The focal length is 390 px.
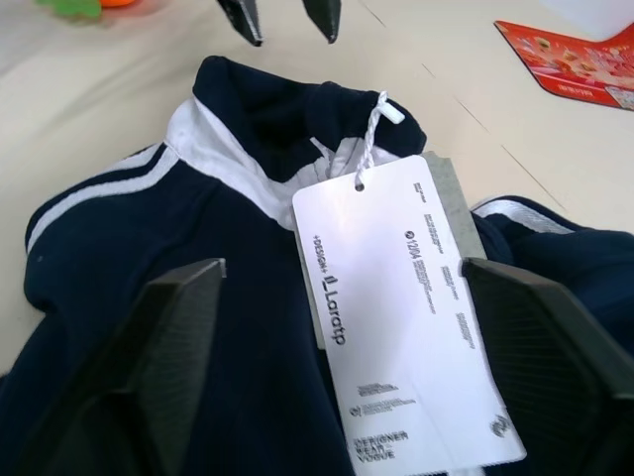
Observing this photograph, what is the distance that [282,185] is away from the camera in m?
0.21

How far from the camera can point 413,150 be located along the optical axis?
0.621ft

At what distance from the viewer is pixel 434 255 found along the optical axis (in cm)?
14.4

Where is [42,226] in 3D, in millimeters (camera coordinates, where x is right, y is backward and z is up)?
(-108, -153, 4)

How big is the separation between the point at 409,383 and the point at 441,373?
1.1 centimetres

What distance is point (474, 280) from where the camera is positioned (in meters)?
0.10

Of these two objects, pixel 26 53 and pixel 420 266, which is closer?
pixel 420 266

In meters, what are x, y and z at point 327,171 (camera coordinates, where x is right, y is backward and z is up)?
(0.007, -0.197, 0.034)

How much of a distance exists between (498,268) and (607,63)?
24.70 inches

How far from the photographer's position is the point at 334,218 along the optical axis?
156mm

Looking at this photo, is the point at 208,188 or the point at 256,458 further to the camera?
the point at 208,188

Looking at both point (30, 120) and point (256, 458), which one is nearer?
point (256, 458)

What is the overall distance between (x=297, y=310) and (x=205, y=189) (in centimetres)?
7.6

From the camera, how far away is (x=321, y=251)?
0.15 metres

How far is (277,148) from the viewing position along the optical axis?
0.22m

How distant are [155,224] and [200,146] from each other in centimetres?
5.2

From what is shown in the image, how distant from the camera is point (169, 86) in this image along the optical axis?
0.938 ft
